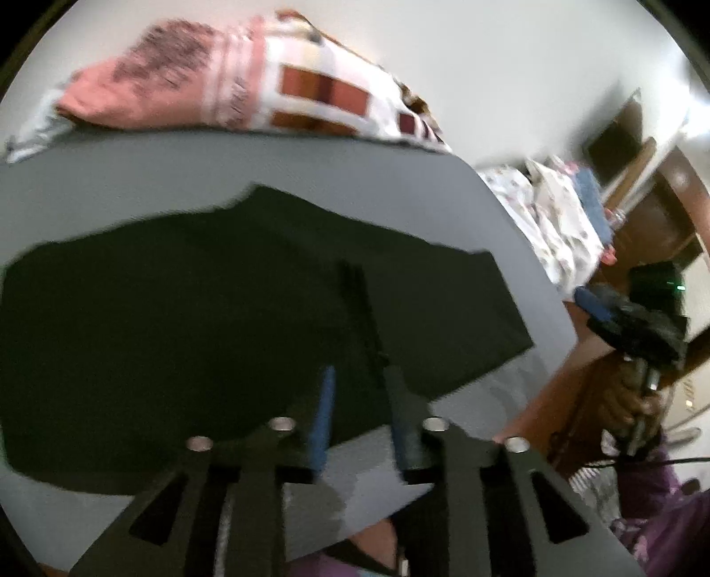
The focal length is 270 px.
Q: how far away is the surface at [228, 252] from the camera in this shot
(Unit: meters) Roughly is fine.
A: 0.20
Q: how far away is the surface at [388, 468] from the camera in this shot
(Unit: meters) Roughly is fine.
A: 0.19
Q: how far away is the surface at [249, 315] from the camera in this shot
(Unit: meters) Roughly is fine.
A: 0.19
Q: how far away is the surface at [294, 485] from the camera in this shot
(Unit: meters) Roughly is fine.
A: 0.15
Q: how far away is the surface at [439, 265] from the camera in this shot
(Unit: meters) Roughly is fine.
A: 0.32
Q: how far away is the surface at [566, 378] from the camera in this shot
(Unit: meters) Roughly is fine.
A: 1.28
